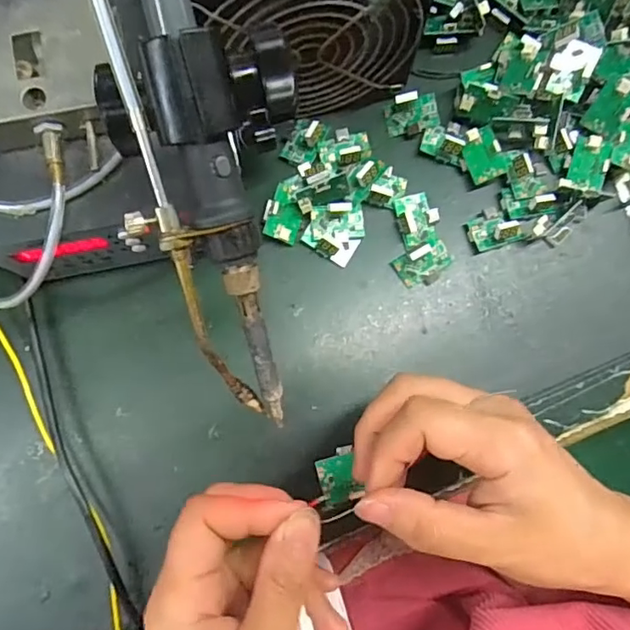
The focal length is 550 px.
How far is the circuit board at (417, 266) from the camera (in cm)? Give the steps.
Endpoints: (398, 277), (447, 251)
Actual size ≈ 3.2 cm
Size in the image = √((447 - 398)² + (277 - 251)²) = 55 px
Distance from the camera = focal length × actual size / size in the image = 550 × 3.2 / 55 = 32.0 cm
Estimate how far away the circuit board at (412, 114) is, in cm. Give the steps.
Endpoints: (384, 115), (439, 115)
Actual size ≈ 3.3 cm
Size in the image = 439 - 384 = 55 px
Distance from the camera = focal length × actual size / size in the image = 550 × 3.3 / 55 = 33.0 cm
